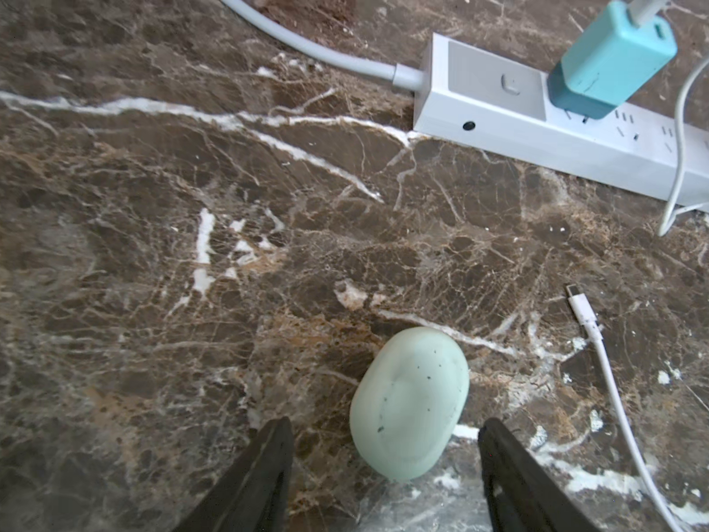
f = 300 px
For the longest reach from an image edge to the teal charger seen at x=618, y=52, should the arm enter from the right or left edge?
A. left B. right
A
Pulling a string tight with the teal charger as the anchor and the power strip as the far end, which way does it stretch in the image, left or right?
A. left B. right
A
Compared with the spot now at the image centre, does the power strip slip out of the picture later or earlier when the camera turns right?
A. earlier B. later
B
